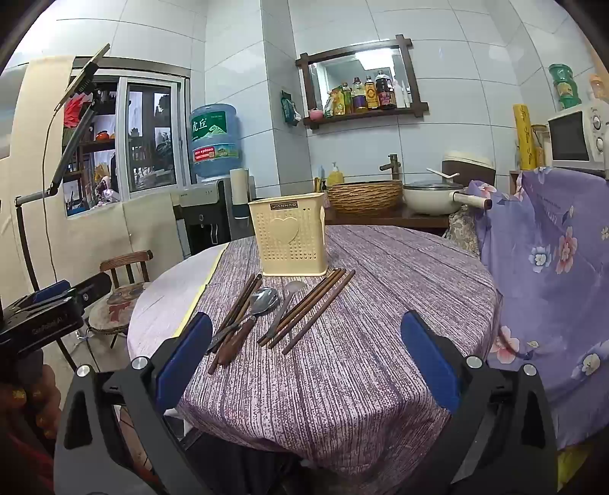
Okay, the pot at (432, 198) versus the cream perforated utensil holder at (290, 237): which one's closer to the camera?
The cream perforated utensil holder
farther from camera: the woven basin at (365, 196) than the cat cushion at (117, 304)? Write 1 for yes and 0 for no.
1
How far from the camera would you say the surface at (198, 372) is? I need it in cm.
~21.7 cm
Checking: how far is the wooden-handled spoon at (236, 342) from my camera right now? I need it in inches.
~10.4 in
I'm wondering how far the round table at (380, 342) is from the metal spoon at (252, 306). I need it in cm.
~19.8 cm
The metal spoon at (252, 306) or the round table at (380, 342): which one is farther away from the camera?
The metal spoon
